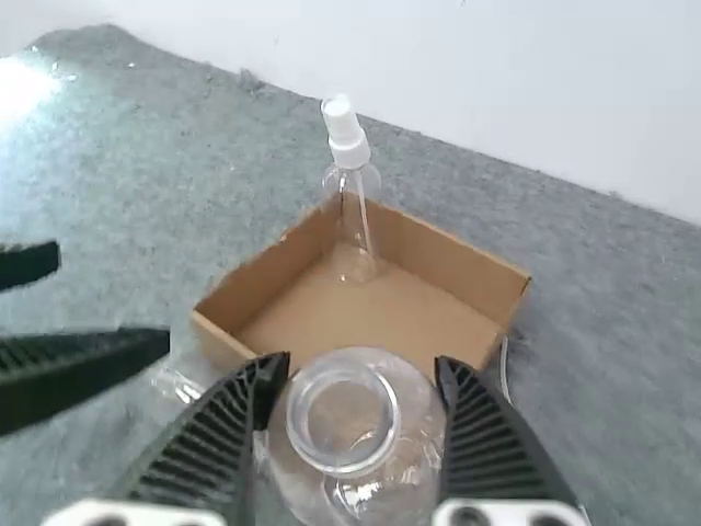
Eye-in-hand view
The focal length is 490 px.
Work out how far the surface at (289, 237) is from the camera's viewpoint. 34.7 centimeters
Okay, how far behind the capless bottle at (344, 438) does the surface at (491, 202) sit? 33.7 centimeters
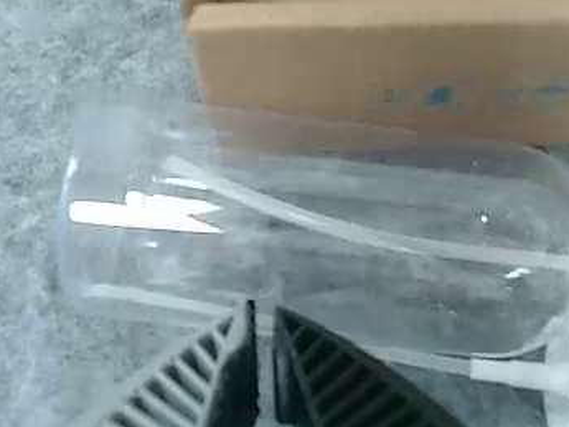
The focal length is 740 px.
Work out how far the capped bottle at (320, 239) is from the camera's viewpoint. 14.6 centimeters
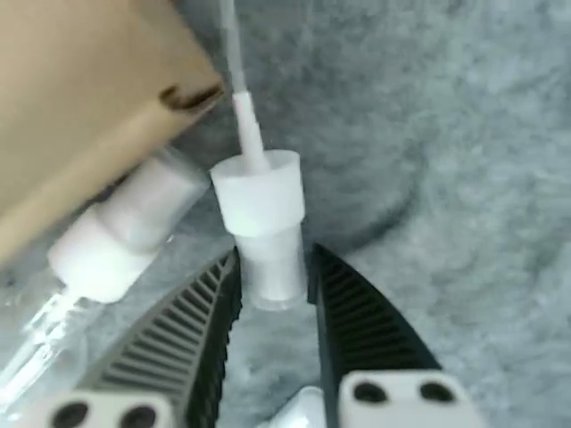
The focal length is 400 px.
Work out how far the surface at (145, 335) is from the camera's viewpoint. 9.3 centimeters
